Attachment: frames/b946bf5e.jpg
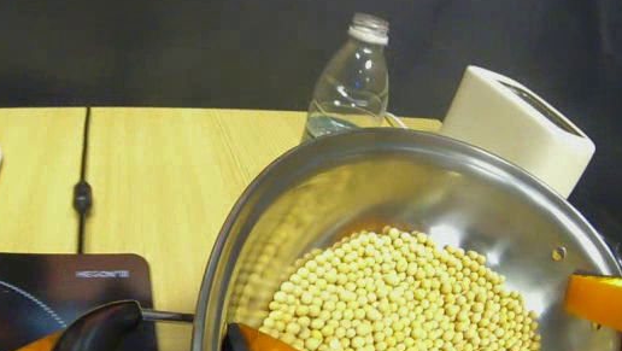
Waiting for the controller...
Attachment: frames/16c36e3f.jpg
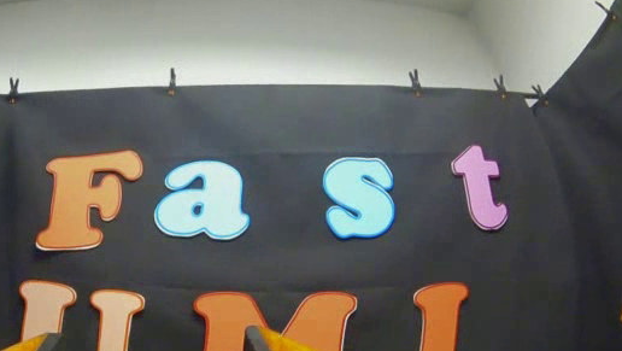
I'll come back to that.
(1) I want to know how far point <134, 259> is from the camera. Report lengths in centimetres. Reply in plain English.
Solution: The camera is 77.2 cm from point <134, 259>.
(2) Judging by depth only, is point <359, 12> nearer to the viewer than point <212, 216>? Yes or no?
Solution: no
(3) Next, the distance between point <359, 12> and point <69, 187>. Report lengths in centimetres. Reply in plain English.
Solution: It's about 231.9 cm.
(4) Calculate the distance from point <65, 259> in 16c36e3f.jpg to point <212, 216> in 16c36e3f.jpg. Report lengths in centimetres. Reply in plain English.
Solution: Around 36.8 cm.
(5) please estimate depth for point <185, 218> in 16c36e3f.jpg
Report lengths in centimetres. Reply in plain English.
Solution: 84.1 cm or so.
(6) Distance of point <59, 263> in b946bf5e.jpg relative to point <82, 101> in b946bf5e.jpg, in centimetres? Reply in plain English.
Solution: Approximately 42.0 cm.
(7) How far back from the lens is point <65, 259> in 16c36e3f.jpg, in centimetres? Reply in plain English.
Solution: I'd estimate 73.4 cm.
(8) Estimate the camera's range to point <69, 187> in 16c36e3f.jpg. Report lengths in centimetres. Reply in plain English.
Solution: 81.1 cm or so.
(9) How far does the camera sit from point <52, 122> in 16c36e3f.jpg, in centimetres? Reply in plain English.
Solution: Point <52, 122> in 16c36e3f.jpg sits about 88.9 cm away.
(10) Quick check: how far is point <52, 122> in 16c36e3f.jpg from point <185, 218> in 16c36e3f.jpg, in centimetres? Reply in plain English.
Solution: Approximately 51.7 cm.
